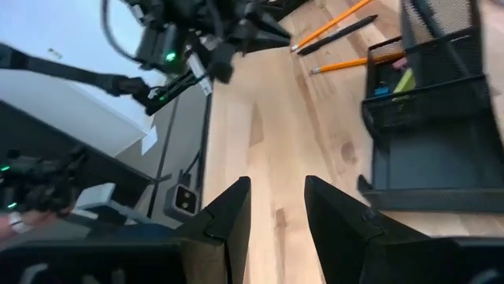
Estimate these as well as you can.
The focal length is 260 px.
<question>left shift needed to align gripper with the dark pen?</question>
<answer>no</answer>
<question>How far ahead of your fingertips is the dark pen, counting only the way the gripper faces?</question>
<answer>Roughly 36 centimetres ahead of the tips.</answer>
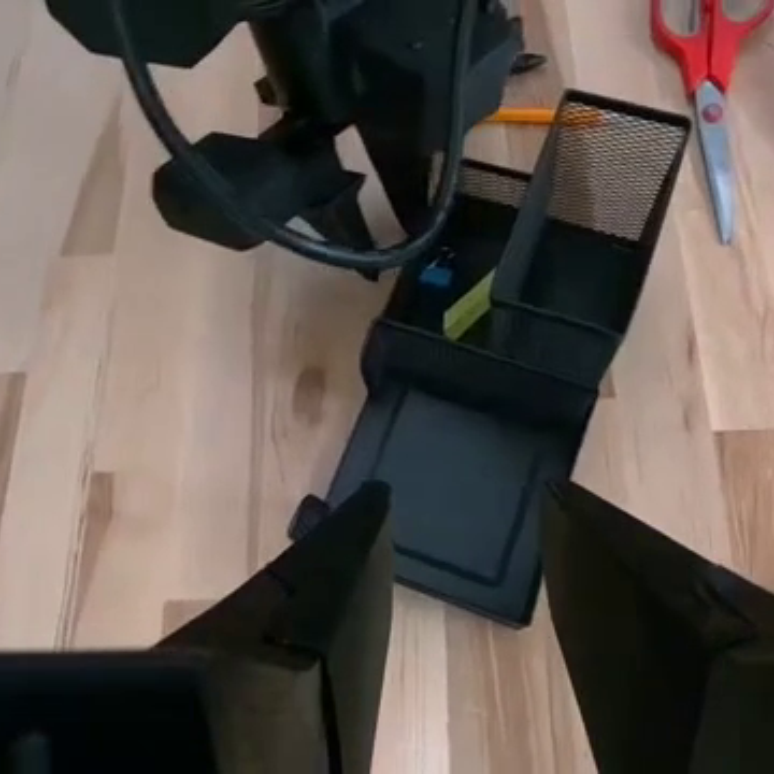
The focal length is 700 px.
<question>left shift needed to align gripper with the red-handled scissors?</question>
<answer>no</answer>
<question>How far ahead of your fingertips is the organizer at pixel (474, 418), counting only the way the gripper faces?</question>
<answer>Roughly 22 centimetres ahead of the tips.</answer>
